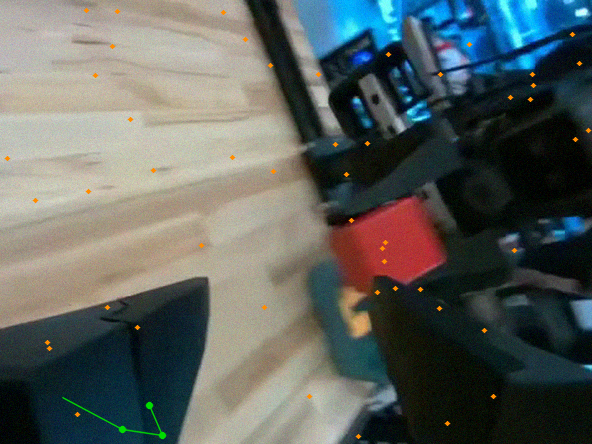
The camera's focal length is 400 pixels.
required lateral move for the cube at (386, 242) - Right.
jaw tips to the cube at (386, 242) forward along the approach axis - 51 mm.
